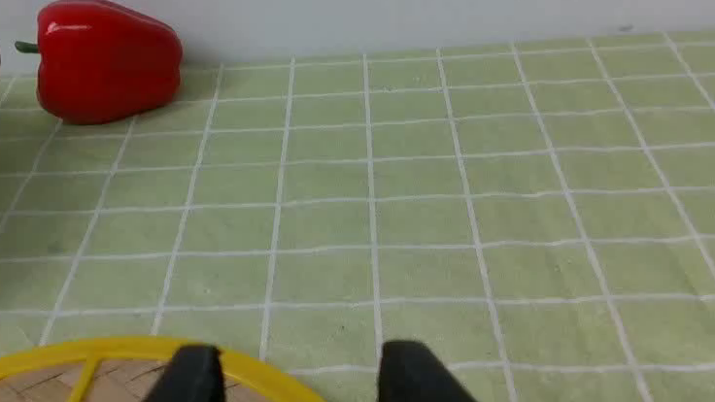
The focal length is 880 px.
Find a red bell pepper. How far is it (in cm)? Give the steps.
Pixel: (109, 50)
Edges: (37, 76), (175, 33)
Size in pixels = √((175 − 37)² + (76 − 33)²) = 145 px
Physical size ≈ 8.5 cm
Depth = focal length × physical size / size in pixels = 880 × 8.5 / 145 = 51.6 cm
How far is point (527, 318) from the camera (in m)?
0.324
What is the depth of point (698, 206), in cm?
37.1
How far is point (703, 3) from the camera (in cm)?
52.5
